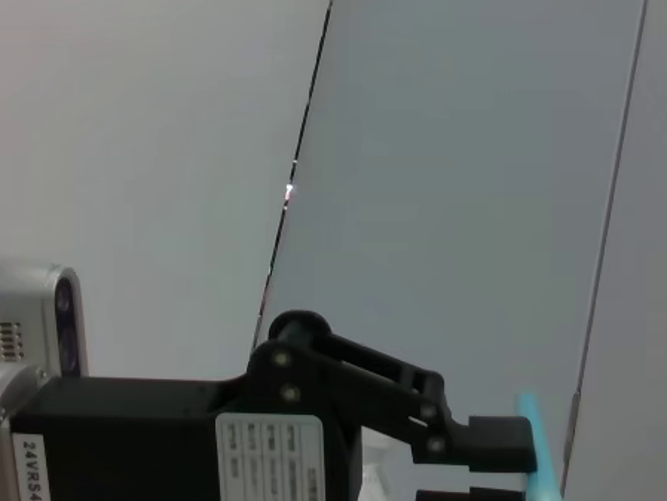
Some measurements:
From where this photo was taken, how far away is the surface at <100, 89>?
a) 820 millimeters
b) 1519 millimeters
a)
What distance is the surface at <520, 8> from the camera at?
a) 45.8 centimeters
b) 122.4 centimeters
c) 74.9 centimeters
c)
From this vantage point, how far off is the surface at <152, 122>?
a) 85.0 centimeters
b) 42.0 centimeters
a)
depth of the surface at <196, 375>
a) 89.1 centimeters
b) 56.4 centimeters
a)
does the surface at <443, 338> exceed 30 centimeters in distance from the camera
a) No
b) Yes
b)
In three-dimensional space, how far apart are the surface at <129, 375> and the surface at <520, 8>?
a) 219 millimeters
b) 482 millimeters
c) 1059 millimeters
b)
